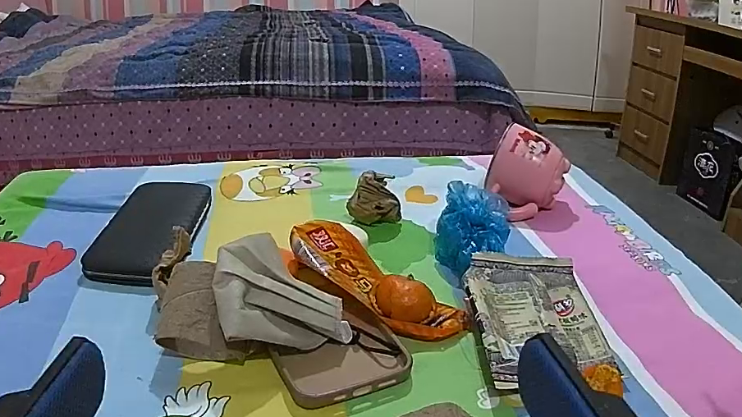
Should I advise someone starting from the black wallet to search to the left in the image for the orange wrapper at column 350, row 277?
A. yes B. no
B
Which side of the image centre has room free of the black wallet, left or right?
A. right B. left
A
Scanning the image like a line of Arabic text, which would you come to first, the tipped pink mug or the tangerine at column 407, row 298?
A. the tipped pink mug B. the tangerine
A
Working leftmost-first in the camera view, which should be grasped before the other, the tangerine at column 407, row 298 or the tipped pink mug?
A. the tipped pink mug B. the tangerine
B
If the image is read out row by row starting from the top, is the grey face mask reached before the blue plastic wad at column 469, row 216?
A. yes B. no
B
